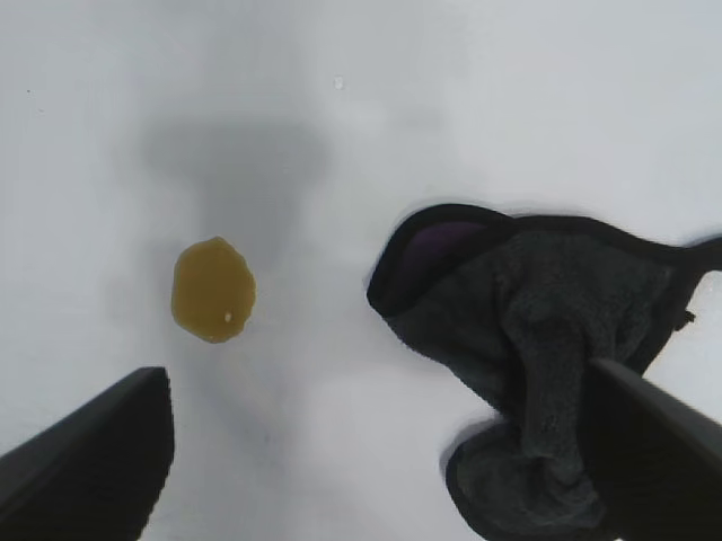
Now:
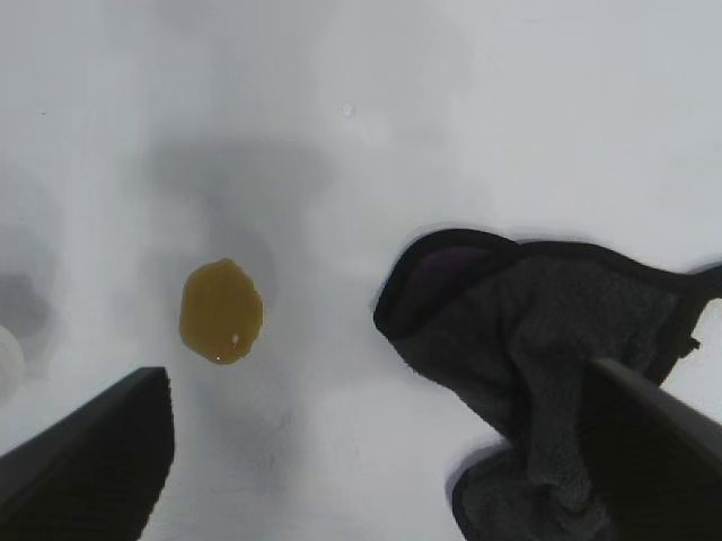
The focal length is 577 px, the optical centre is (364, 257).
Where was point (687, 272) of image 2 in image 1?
[684, 245]
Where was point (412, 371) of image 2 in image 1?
[405, 347]
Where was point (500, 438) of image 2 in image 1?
[494, 413]
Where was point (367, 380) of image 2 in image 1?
[361, 357]
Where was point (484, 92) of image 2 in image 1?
[478, 64]
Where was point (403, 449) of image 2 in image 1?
[397, 425]
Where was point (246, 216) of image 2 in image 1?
[237, 194]
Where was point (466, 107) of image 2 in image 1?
[459, 79]
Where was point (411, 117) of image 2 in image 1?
[403, 90]
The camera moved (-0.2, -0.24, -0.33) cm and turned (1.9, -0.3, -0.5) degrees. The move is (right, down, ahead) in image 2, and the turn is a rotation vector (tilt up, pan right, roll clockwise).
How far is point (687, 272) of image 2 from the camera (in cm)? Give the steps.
Same point in image 1: (684, 245)
Lens distortion: small
Corrected for the turn = (684, 245) rotated by (-1.9, 0.3, 0.5) degrees = (688, 267)
Parallax in y = 267 - 272 = -5 px, too small to triangulate
Depth ≈ 24.5 cm
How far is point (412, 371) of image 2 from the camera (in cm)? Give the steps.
Same point in image 1: (405, 347)
Lens distortion: small
Corrected for the turn = (405, 347) rotated by (-1.9, 0.3, 0.5) degrees = (407, 367)
Parallax in x = 407 - 412 = -5 px, too small to triangulate
Depth ≈ 27.5 cm
